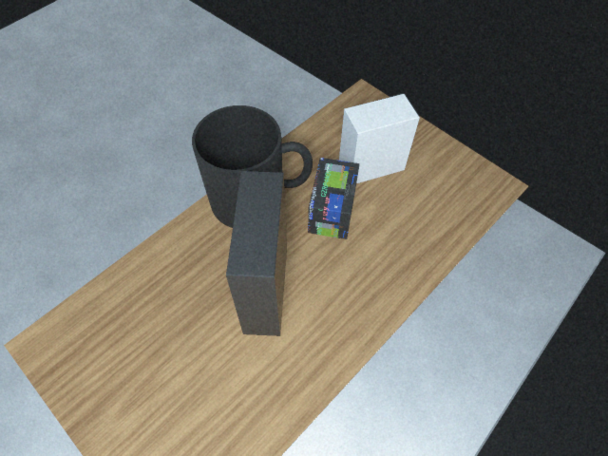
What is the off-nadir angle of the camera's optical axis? approx. 32°
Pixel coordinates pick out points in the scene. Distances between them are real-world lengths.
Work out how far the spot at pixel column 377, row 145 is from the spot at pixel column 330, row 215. approx. 9.8 centimeters
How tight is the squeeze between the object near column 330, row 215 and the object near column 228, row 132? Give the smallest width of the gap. approx. 0.6 centimeters
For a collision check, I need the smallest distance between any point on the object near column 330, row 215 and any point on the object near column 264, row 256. approx. 3.0 centimeters
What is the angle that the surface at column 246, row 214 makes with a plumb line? approx. 90°
